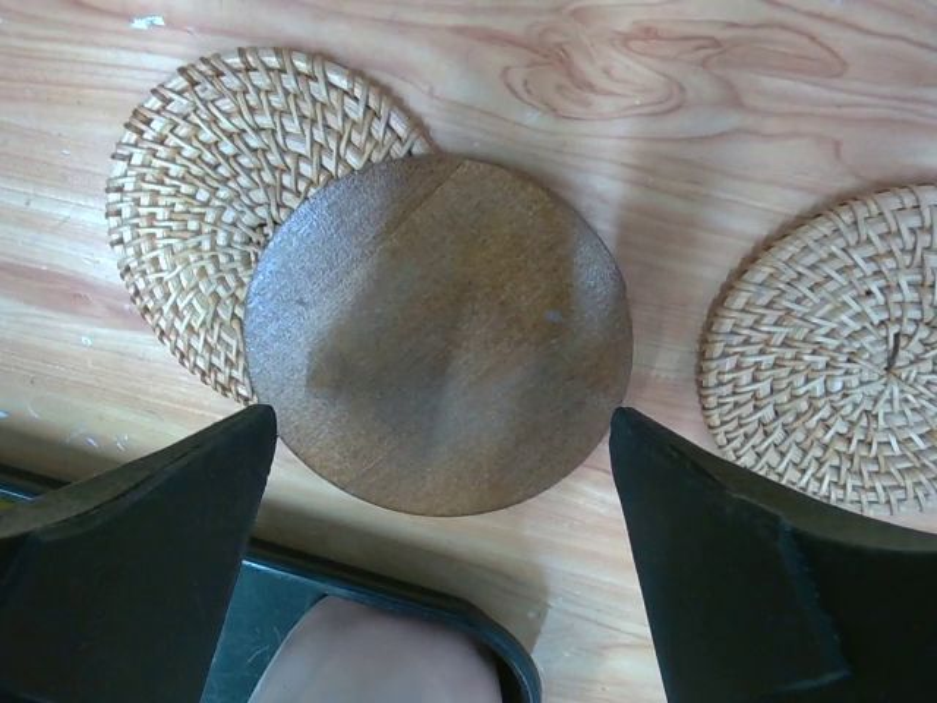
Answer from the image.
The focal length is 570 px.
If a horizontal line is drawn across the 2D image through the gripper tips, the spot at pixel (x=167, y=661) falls below it.
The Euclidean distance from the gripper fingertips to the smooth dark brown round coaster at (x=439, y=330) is 2.5 cm.
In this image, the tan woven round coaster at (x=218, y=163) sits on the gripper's left.
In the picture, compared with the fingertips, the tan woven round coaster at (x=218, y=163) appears higher.
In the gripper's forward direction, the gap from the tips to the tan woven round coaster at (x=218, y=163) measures 6.5 cm.
